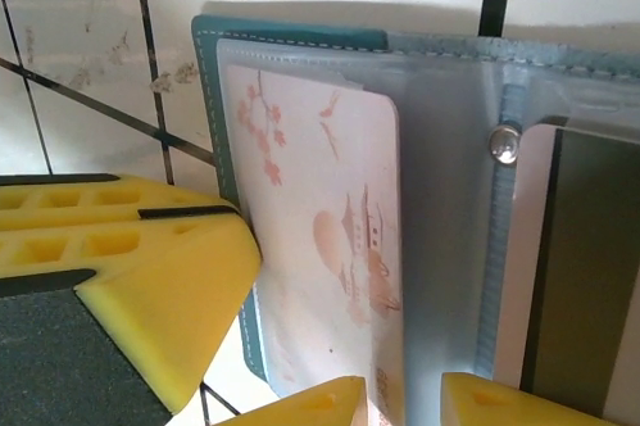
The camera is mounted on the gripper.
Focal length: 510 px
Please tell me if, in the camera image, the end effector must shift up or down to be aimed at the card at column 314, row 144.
up

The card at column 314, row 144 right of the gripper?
no

